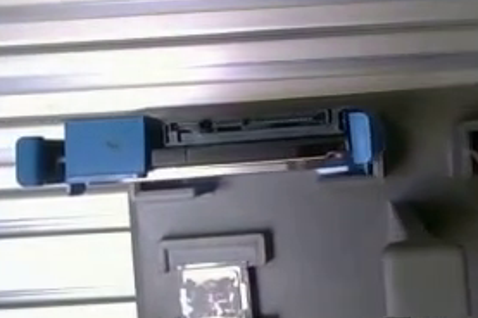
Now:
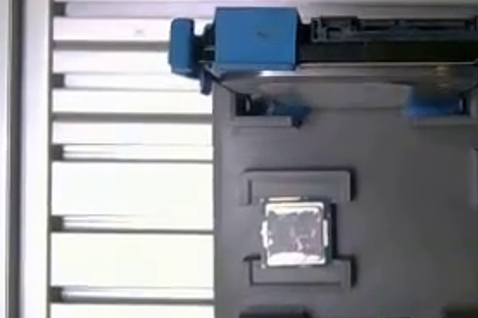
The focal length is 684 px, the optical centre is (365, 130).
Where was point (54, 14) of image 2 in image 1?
out of view
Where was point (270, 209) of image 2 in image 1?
[187, 277]
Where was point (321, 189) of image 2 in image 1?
[237, 253]
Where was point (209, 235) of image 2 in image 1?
[133, 303]
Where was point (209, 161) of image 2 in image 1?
[128, 229]
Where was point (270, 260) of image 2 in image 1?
out of view
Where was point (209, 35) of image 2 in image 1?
[60, 148]
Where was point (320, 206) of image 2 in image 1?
[236, 270]
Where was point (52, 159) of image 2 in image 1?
out of view
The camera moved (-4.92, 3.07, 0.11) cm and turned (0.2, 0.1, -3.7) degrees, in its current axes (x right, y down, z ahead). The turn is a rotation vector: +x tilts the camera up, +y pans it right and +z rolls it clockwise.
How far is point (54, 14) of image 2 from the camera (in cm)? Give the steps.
In image 1: out of view, so can't triangulate
Estimated depth ≈ 37.8 cm
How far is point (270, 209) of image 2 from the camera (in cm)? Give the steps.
In image 1: (187, 277)
Lens distortion: small
Without the rotation = (187, 277) rotated by (-0.2, -0.1, 3.7) degrees = (176, 268)
Parallax in x = 176 - 270 = -94 px
Pixels from centre = 176 - 365 = -189 px
Depth = (focal length × move right - pixels from centre × move ahead) / parallax = (684 × (-4.92) - (-189) × 0.11) / (-94) = (-3365.28 - (-20.79)) / (-94) = -3344.49 / (-94) = 35.6 cm
